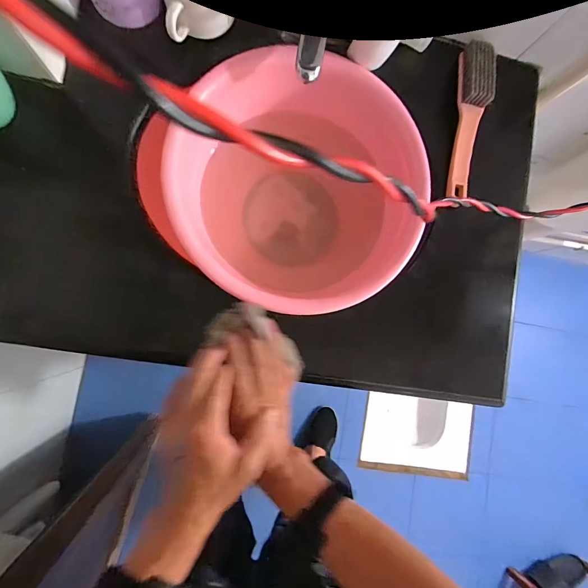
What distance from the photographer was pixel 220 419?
341mm

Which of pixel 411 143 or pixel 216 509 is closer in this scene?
pixel 216 509

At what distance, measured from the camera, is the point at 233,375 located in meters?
0.38

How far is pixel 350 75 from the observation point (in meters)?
0.47

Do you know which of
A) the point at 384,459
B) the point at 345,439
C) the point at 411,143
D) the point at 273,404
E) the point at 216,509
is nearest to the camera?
the point at 216,509

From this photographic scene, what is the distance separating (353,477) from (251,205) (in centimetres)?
105.2

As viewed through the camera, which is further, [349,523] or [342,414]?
[342,414]

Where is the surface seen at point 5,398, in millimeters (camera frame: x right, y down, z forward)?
(-629, 228, 743)

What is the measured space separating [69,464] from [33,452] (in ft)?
0.58

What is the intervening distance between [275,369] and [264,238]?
0.772ft

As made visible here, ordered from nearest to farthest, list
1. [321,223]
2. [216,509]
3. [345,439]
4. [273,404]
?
[216,509] → [273,404] → [321,223] → [345,439]

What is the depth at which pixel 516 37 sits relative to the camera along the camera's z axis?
0.48 m

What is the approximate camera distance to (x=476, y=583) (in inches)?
47.66

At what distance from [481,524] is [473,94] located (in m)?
1.43

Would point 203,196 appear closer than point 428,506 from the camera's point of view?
Yes

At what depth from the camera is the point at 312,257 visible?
57.7 cm

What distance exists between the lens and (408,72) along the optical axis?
0.54m

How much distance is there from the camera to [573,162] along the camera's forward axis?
0.67 meters

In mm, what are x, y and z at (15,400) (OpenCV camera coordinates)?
(-635, 244, 778)

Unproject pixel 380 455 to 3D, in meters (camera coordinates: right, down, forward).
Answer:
(0.357, 0.669, 1.413)

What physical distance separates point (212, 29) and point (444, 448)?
1.42 meters

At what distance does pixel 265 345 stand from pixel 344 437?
37.43 inches

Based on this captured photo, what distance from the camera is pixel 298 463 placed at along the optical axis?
1.234 ft
